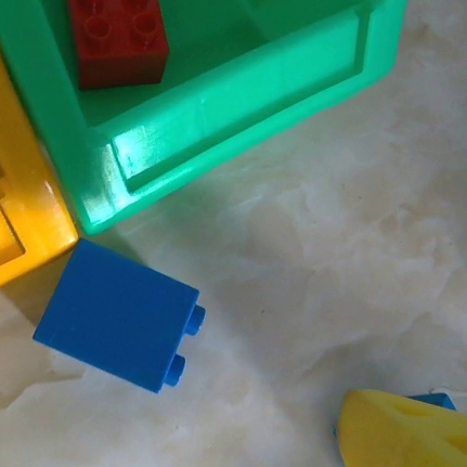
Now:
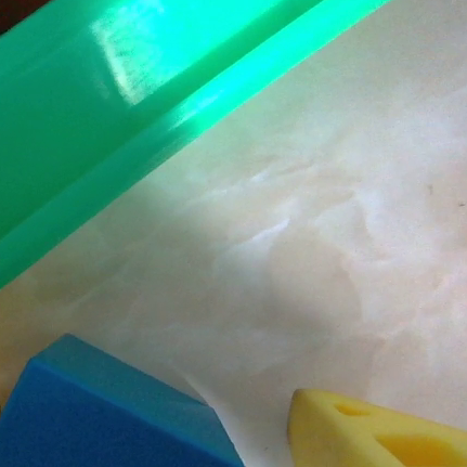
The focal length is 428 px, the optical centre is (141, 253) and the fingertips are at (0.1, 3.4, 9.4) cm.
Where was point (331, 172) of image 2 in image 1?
[288, 171]
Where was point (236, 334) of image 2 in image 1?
[229, 259]
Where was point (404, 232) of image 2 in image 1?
[327, 209]
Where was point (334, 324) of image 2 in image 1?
[286, 258]
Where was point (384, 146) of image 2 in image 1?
[318, 160]
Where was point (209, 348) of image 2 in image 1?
[213, 265]
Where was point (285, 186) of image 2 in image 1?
[261, 175]
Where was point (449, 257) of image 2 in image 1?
[352, 226]
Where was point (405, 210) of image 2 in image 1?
[328, 197]
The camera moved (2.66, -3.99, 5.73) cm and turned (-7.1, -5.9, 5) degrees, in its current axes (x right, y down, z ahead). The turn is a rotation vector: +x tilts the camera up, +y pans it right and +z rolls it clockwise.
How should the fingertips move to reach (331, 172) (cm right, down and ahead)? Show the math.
Match in image 1: (288, 171)
Lens distortion: small
Without the rotation = (288, 171) rotated by (7.1, 5.9, -5) degrees = (335, 94)
Parallax in y = 94 - 172 = -78 px
Pixels from centre = 94 - 253 = -159 px
Depth = (focal length * move down - pixels from centre * move ahead) / parallax = (428 * (-3.99) - (-159) * 5.73) / (-78) = (-1707.72 - (-911.07)) / (-78) = -796.65 / (-78) = 10.2 cm
Right of the camera = (x - centre x) * depth / focal length = (331 - 141) * 10.2 / 428 = 4.5 cm
Down from the camera = (y - centre y) * depth / focal length = (172 - 253) * 10.2 / 428 = -1.9 cm
From the fingertips = (right, down, depth) - fingertips = (4.5, -1.9, 10.2) - (0.1, 3.4, 9.4) = (4.4, -5.3, 0.8) cm
Would the fingertips close on that exact spot? no
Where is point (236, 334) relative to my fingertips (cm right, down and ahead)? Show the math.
Match in image 1: (229, 259)
Lens distortion: small
Without the rotation = (229, 259) rotated by (7.1, 5.9, -5) degrees = (275, 195)
Parallax in y = 195 - 334 = -139 px
Pixels from centre = 195 - 253 = -58 px
Depth = (focal length * move down - pixels from centre * move ahead) / parallax = (428 * (-3.99) - (-58) * 5.73) / (-139) = (-1707.72 - (-332.34)) / (-139) = -1375.38 / (-139) = 9.9 cm
Right of the camera = (x - centre x) * depth / focal length = (236 - 141) * 9.9 / 428 = 2.2 cm
Down from the camera = (y - centre y) * depth / focal length = (334 - 253) * 9.9 / 428 = 1.9 cm
From the fingertips = (right, down, depth) - fingertips = (2.2, 1.9, 9.9) - (0.1, 3.4, 9.4) = (2.1, -1.5, 0.5) cm
Would the fingertips close on that exact spot? maybe
